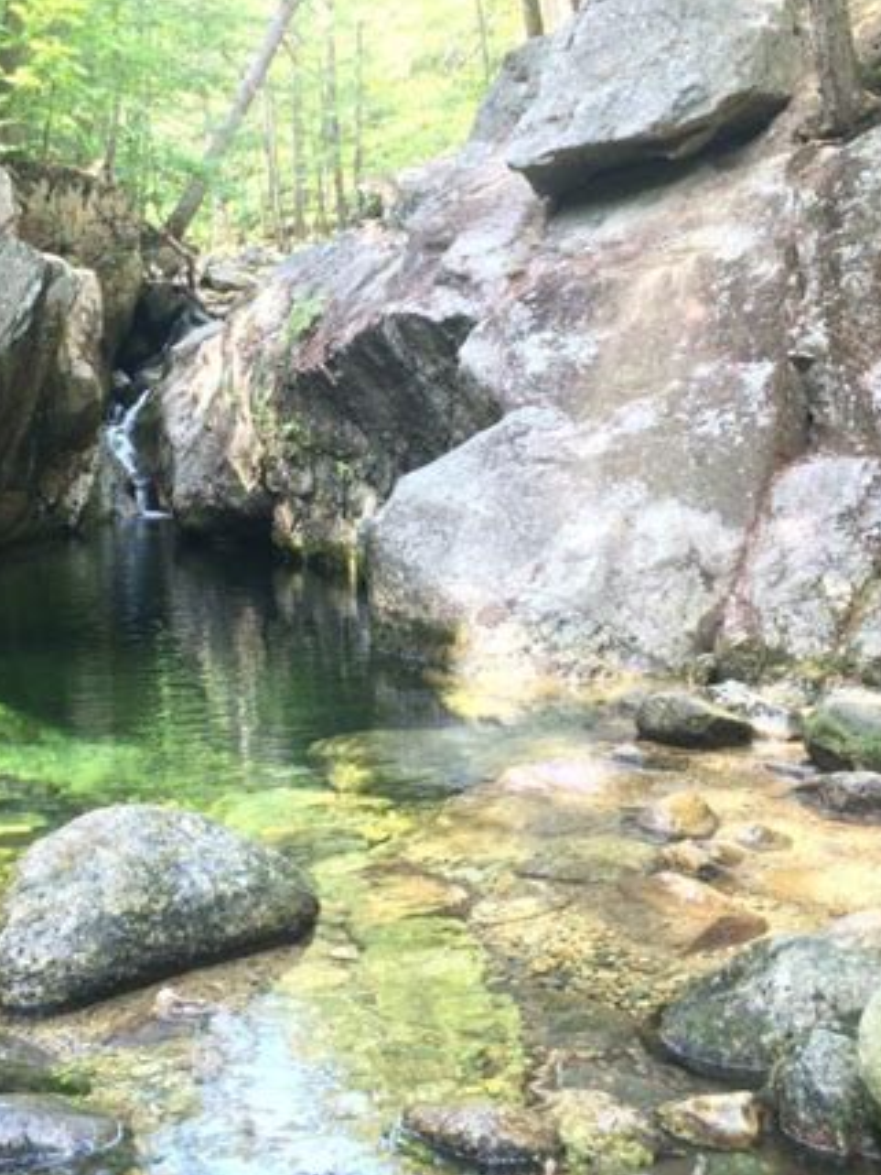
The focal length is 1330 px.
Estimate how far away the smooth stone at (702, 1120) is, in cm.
410.2
